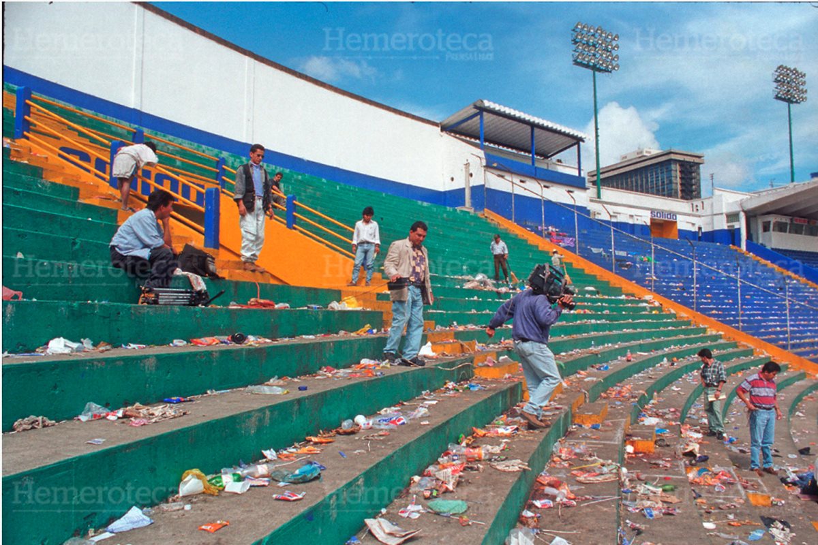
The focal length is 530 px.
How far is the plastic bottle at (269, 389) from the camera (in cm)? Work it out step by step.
Edges: (246, 389), (288, 391)
Actual size ≈ 28.3 cm
Apparent size = √((288 - 246)² + (391 - 389)²) = 42 px
Distance from the camera = focal length · actual size / apparent size = 530 · 28.3 / 42 = 357.1 cm
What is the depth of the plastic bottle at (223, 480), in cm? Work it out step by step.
Edges: (208, 482), (243, 479)
Actual size ≈ 16.7 cm
Apparent size = √((243 - 208)² + (482 - 479)²) = 35 px
Distance from the camera = focal length · actual size / apparent size = 530 · 16.7 / 35 = 252.9 cm
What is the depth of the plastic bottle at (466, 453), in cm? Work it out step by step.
Edges: (448, 450), (484, 453)
Actual size ≈ 27.2 cm
Apparent size = √((484 - 448)² + (453 - 450)²) = 36 px
Distance from the camera = focal length · actual size / apparent size = 530 · 27.2 / 36 = 400.4 cm
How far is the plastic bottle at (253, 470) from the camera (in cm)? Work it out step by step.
Edges: (239, 471), (270, 470)
Actual size ≈ 15.8 cm
Apparent size = √((270 - 239)² + (471 - 470)²) = 31 px
Distance from the camera = focal length · actual size / apparent size = 530 · 15.8 / 31 = 270.1 cm
